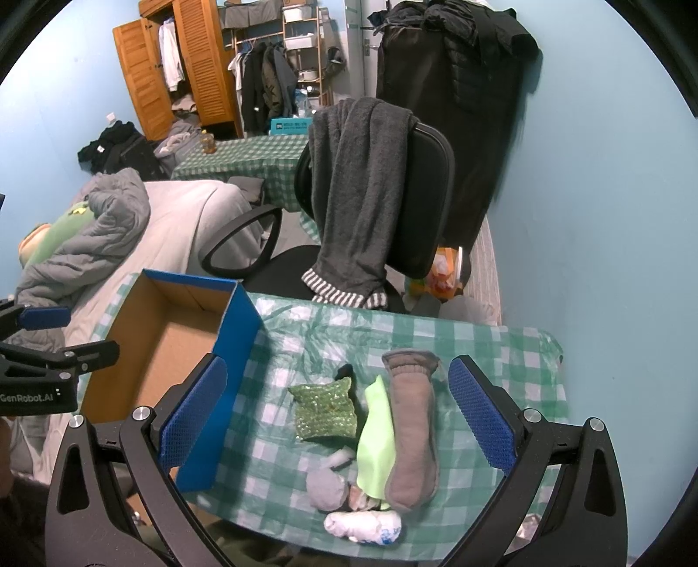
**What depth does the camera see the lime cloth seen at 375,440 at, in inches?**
~11.2 in

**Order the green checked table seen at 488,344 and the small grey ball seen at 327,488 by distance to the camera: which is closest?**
The small grey ball

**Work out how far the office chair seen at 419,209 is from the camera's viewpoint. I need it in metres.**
~0.550 m

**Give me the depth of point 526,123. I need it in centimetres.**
~56.3 cm

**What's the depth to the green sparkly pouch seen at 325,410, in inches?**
~12.4 in

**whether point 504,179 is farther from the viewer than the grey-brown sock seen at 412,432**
Yes

